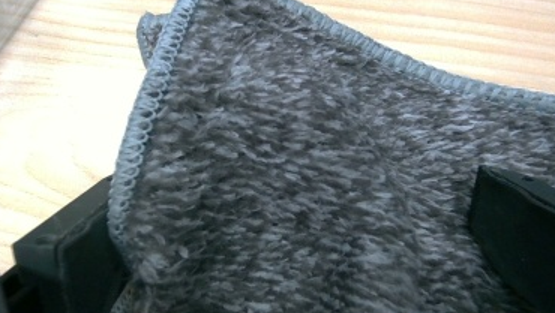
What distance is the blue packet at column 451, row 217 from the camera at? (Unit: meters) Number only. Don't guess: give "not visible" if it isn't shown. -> not visible
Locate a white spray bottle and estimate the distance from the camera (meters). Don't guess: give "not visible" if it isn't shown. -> not visible
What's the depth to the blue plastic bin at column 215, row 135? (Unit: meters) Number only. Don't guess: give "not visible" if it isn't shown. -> not visible
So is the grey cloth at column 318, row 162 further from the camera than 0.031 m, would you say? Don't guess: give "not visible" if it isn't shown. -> yes
